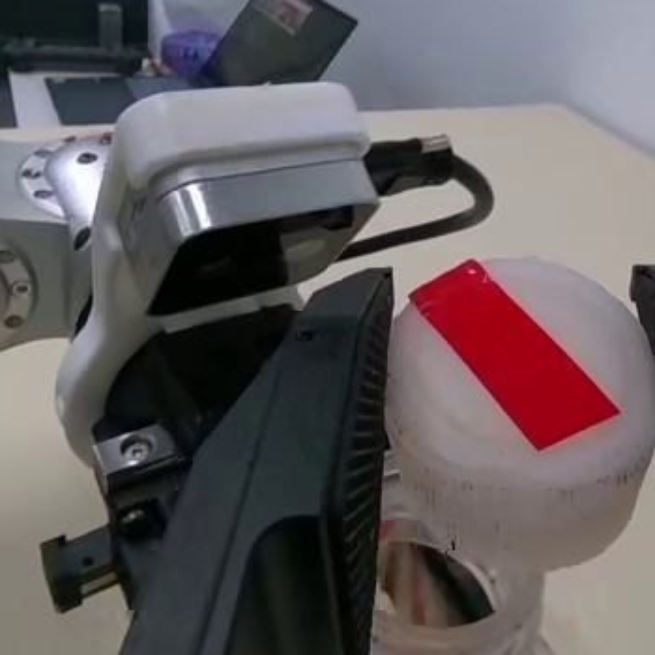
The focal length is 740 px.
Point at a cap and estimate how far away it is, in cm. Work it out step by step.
Pixel: (523, 410)
Opposite edges: (511, 564), (535, 261)
Size in the image = √((535 − 511)² + (564 − 261)²) = 304 px
Physical size ≈ 3.8 cm
Distance = focal length × physical size ÷ size in the image = 740 × 3.8 ÷ 304 = 9.2 cm
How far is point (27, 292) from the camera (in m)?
0.22
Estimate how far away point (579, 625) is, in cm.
29.6
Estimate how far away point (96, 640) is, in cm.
25.7
